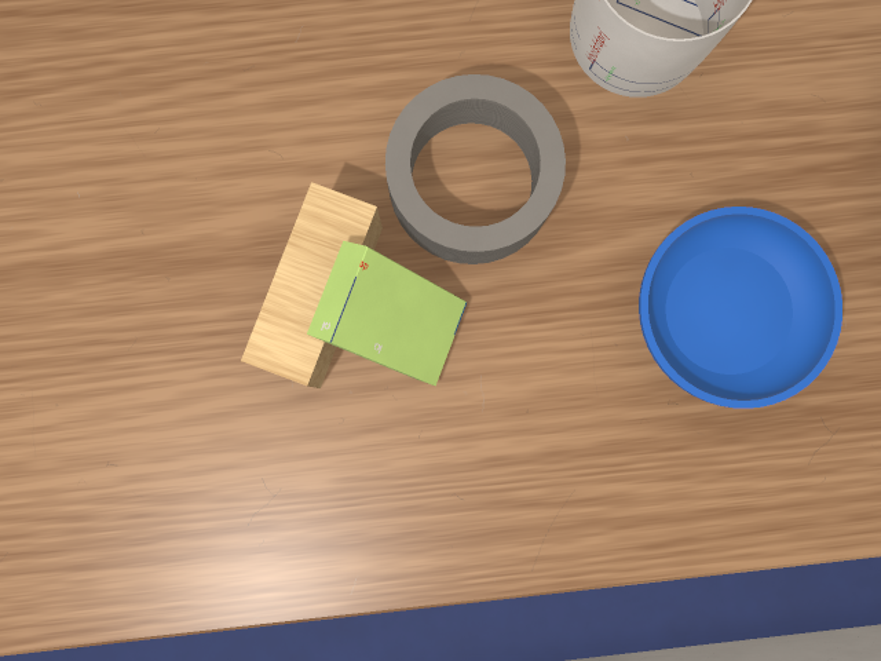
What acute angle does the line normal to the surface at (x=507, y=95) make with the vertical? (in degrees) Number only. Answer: 0
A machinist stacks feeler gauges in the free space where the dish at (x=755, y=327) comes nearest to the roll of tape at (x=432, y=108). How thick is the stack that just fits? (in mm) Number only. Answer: 67
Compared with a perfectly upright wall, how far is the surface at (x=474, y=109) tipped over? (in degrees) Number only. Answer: 0
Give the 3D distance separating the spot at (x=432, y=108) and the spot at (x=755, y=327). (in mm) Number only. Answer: 241
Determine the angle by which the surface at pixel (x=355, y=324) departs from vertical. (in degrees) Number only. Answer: 39
